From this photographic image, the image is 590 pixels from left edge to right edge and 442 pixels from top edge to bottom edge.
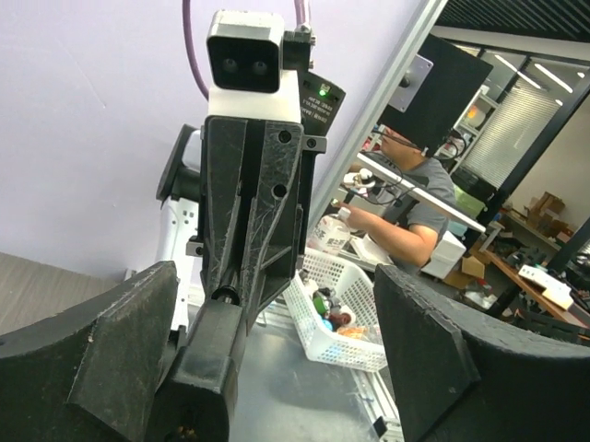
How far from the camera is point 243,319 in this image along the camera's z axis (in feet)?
0.545

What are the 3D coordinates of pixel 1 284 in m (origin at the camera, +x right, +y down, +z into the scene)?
(-0.479, 0.103, 0.626)

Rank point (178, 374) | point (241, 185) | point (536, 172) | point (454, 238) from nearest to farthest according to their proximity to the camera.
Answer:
point (178, 374)
point (241, 185)
point (454, 238)
point (536, 172)

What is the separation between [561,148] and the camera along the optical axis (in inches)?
175.58

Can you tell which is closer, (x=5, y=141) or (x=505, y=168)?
(x=5, y=141)

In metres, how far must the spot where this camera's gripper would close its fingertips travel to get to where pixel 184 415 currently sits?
0.056

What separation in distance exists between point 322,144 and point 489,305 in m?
3.138

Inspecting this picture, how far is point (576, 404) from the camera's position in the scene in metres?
0.052

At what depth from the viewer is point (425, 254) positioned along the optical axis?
4.630ft

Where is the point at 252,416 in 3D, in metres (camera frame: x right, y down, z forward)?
(-0.070, 0.320, 0.644)

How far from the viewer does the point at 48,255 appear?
73.3cm

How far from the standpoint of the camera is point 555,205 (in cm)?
441.2

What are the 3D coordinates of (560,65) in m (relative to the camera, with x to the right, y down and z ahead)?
(2.937, -1.718, 4.462)

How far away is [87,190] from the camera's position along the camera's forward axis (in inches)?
27.52

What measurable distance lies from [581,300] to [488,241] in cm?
177.7

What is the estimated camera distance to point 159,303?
126 mm

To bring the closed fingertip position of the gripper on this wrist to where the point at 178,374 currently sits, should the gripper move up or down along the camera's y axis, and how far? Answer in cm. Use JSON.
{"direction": "down", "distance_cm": 3.1}

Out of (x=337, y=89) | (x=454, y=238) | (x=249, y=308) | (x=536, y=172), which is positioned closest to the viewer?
(x=249, y=308)

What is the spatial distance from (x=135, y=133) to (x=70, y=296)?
306 millimetres

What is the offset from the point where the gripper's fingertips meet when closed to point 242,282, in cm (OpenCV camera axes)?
(-1.7, 1.1, 4.3)

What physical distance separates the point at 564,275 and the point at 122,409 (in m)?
4.070

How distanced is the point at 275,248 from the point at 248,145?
0.211 feet

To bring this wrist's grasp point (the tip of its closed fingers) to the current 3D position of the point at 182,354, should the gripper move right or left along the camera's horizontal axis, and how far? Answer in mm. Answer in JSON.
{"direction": "left", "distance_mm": 31}

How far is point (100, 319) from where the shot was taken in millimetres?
88

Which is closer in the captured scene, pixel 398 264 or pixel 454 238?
pixel 398 264

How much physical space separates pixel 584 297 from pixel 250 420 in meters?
3.255

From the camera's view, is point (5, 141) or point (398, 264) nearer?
point (5, 141)
